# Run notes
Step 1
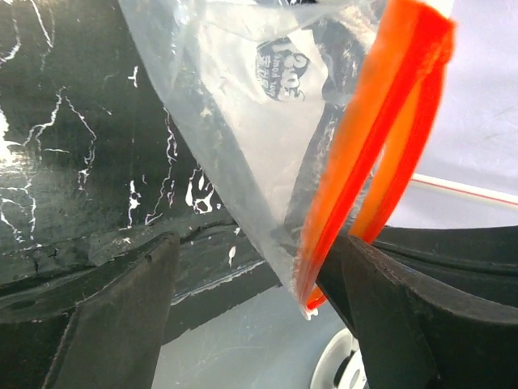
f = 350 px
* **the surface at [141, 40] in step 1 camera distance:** 26.4 centimetres
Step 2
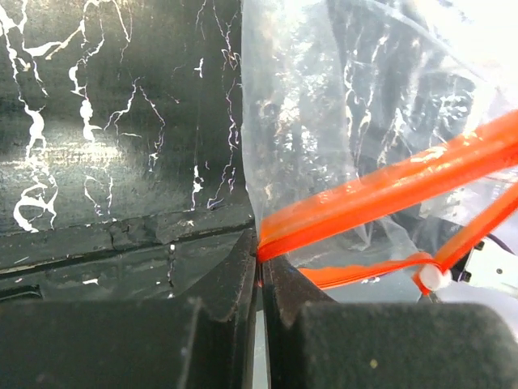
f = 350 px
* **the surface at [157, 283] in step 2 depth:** 34.4 centimetres
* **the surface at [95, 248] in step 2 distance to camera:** 29.8 centimetres
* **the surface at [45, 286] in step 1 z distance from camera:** 27.9 centimetres
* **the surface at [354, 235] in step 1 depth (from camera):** 14.6 centimetres
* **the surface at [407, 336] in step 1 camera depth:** 7.8 centimetres
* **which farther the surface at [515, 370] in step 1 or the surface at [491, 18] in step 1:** the surface at [491, 18] in step 1
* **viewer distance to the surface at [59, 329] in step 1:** 6.2 centimetres
